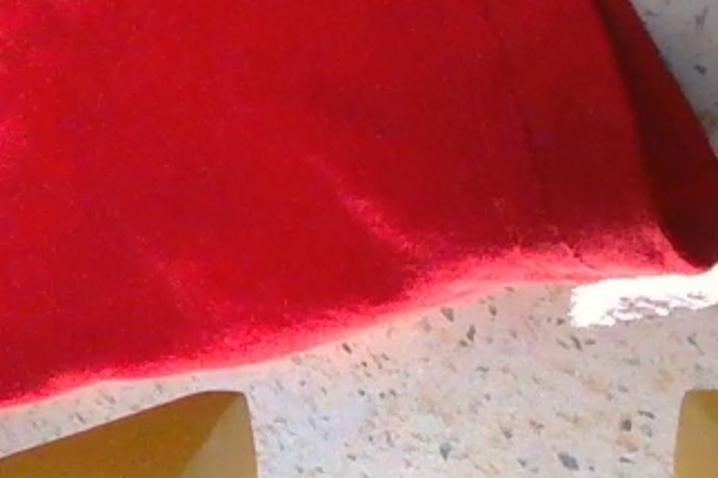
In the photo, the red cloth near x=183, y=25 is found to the left of the gripper.
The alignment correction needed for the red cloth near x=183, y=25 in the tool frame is 46 mm to the left and 21 mm up.
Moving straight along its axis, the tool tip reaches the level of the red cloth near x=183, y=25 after 66 mm.
